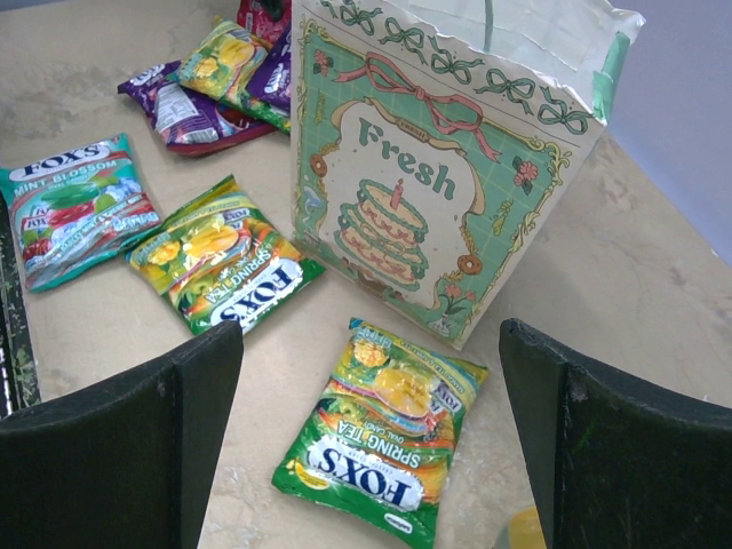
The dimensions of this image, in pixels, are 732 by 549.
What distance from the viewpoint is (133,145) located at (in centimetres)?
51.5

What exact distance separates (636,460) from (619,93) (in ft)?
2.100

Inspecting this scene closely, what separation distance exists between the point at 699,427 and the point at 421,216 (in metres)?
0.284

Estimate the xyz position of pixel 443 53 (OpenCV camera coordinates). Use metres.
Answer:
(0.037, -0.123, 0.241)

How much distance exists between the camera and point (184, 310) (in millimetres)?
409

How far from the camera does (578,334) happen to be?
456 millimetres

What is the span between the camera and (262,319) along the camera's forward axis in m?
0.414

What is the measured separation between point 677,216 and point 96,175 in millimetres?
661

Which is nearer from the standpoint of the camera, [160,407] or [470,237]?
[160,407]

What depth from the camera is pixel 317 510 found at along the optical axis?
14.31 inches

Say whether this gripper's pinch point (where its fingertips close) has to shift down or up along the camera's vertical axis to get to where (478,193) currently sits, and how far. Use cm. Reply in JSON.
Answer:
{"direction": "up", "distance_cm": 7.2}

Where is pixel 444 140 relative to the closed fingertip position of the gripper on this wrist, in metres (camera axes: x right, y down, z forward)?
(0.046, -0.105, 0.135)

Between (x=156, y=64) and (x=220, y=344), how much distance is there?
59.2 cm

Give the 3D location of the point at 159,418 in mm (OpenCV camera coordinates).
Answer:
(-44, 29, 92)

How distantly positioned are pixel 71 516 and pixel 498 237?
279 millimetres

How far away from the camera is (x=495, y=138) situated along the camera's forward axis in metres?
0.261

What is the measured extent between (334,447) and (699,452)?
1.101 ft

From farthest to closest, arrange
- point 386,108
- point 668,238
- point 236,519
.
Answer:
point 668,238 → point 236,519 → point 386,108

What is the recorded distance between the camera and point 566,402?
3.87 inches

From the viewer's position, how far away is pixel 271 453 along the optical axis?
38.0 centimetres

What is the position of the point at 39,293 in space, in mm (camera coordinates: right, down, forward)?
(-322, 12, 427)

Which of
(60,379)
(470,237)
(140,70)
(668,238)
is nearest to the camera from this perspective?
(470,237)

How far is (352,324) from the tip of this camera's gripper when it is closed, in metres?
0.266

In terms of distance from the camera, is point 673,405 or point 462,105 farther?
point 462,105

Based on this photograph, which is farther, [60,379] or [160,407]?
[60,379]

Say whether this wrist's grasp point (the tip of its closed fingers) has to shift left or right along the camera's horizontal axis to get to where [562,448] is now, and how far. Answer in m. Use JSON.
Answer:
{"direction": "right", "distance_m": 0.044}

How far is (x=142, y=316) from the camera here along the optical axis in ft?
1.394
